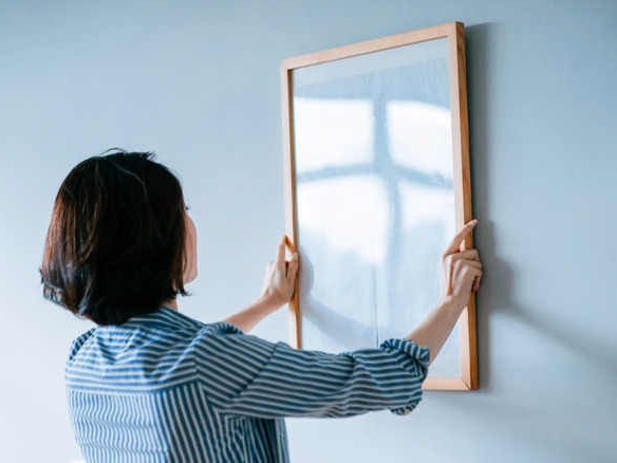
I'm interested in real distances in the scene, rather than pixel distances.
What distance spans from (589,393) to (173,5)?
4.14 feet

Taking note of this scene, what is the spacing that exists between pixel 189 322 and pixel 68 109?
109 centimetres

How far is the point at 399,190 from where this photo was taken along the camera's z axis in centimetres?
133

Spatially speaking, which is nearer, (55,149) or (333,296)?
(333,296)

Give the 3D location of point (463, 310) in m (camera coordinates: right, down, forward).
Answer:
(0.28, 0.14, 1.25)

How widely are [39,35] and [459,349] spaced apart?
144cm

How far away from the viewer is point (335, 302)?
1.41 metres

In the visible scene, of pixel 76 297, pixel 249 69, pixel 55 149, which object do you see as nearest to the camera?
pixel 76 297

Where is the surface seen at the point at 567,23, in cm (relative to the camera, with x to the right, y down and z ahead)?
(46, -37, 121)

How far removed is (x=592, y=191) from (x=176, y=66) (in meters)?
1.00

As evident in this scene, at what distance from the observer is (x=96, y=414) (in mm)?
992

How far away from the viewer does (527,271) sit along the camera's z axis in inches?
48.7

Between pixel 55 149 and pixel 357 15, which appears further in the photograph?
pixel 55 149

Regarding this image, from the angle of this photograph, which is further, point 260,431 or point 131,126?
point 131,126

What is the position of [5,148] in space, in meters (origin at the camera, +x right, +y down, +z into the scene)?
(-0.86, -0.24, 1.99)

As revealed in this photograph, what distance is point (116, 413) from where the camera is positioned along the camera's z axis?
3.14ft

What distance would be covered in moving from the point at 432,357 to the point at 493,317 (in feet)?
0.68

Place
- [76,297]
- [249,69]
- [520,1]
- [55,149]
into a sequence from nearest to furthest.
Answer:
[76,297], [520,1], [249,69], [55,149]

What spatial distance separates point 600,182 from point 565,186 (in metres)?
0.06

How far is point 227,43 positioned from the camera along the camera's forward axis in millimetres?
1599

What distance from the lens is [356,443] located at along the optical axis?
1.41 meters

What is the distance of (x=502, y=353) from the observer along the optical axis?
1.26 meters

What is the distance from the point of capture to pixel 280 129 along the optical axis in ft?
4.98
